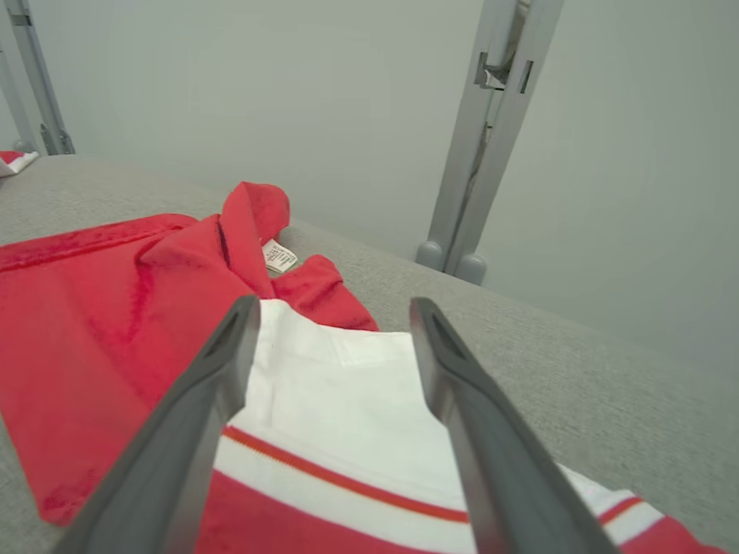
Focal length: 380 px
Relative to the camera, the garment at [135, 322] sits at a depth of 20 cm.
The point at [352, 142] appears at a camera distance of 58 cm.
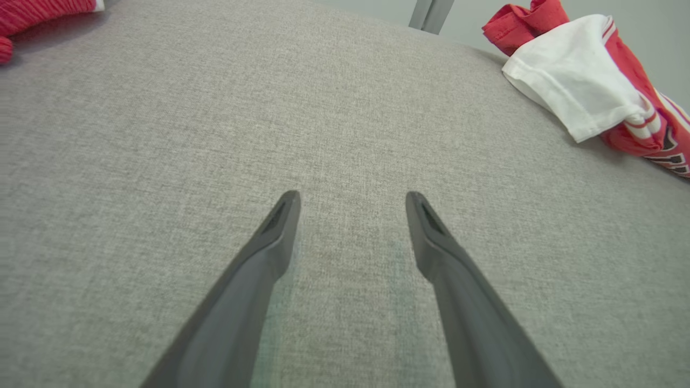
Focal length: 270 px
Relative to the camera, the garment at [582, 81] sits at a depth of 20 cm.
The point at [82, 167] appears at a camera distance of 11 cm.
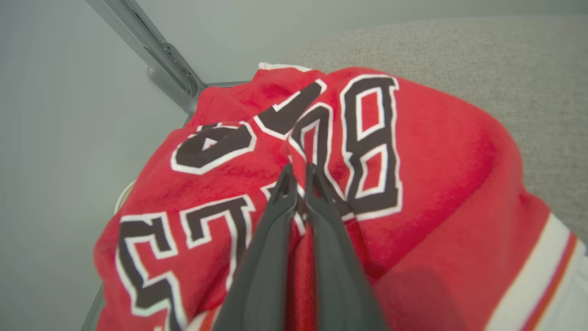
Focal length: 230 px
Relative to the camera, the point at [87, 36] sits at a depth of 41 cm.
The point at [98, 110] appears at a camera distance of 45 cm.
